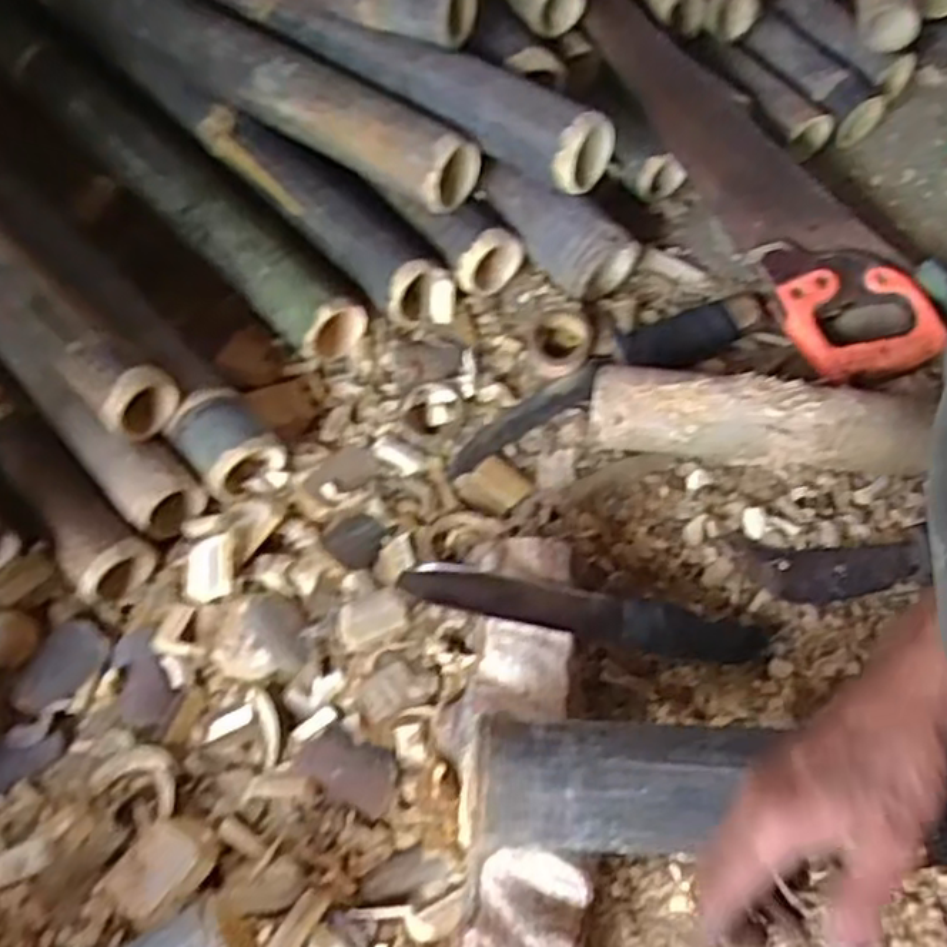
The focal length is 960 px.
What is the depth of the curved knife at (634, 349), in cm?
79.6
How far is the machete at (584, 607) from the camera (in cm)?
65.5
